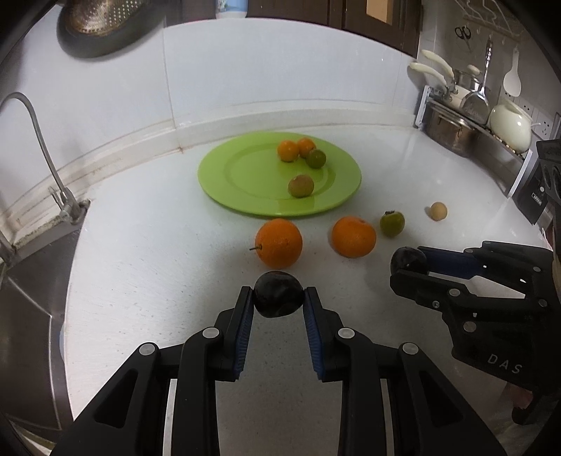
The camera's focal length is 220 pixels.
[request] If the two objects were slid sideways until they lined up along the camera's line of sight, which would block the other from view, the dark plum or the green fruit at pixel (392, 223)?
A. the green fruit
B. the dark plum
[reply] B
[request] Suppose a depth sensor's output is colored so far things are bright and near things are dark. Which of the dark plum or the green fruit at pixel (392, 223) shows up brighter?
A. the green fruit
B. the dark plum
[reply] A
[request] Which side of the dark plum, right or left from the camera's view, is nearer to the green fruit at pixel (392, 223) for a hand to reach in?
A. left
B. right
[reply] B
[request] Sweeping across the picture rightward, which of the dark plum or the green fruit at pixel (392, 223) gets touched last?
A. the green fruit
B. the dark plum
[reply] A
